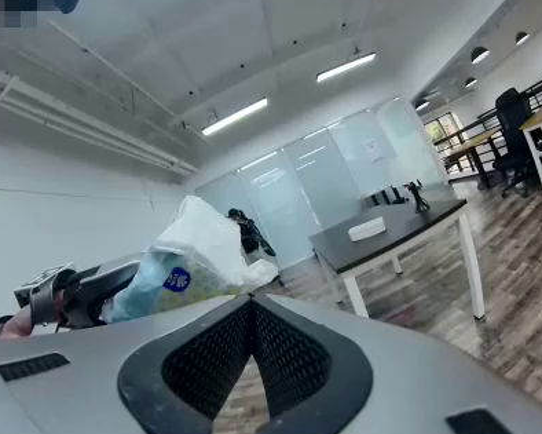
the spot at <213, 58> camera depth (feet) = 8
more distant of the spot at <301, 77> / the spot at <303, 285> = spot at <301, 77>
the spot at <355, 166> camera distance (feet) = 13
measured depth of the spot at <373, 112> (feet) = 13
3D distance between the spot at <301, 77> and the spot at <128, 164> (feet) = 12
